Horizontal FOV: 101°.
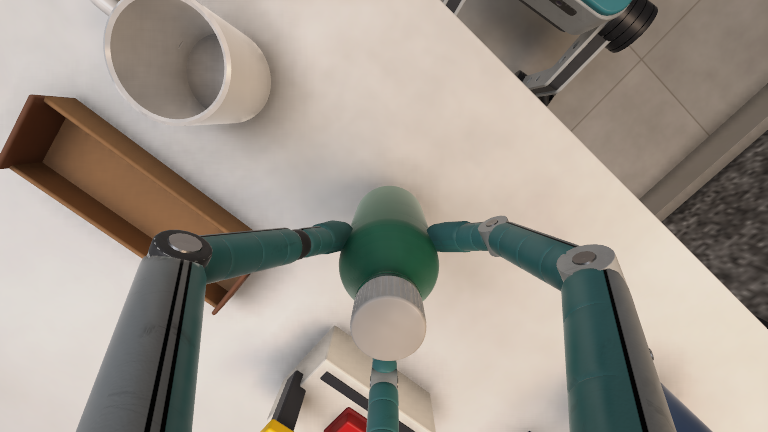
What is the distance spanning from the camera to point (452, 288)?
30.7 cm

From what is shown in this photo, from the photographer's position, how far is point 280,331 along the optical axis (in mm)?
323

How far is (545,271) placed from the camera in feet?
0.316

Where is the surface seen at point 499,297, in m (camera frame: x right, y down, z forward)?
(0.112, 0.079, 0.309)

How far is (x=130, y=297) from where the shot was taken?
0.225ft

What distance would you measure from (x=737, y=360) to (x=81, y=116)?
0.640 m

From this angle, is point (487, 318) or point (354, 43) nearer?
point (354, 43)

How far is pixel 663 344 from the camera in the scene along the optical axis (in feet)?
1.051

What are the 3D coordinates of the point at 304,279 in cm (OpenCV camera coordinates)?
(-7.6, 6.1, 30.7)

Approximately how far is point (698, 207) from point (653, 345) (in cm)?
80.9

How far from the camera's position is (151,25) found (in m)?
0.202

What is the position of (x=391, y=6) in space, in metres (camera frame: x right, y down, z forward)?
(0.006, -0.159, 0.242)

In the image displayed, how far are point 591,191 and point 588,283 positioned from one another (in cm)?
24.5

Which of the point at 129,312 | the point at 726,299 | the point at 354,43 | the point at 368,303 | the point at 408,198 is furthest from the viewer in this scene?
the point at 726,299

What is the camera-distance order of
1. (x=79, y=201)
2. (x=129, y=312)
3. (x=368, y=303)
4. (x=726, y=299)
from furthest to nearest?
(x=726, y=299) → (x=79, y=201) → (x=368, y=303) → (x=129, y=312)

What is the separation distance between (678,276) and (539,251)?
306mm

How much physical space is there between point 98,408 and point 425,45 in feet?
0.883

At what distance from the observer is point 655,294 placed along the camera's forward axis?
30.5 cm

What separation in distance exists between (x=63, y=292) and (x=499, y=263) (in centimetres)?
42.5

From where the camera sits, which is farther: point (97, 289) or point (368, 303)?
point (97, 289)

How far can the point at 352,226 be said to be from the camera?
0.581 feet

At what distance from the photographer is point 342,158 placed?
0.274m

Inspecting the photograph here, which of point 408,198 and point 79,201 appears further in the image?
point 79,201
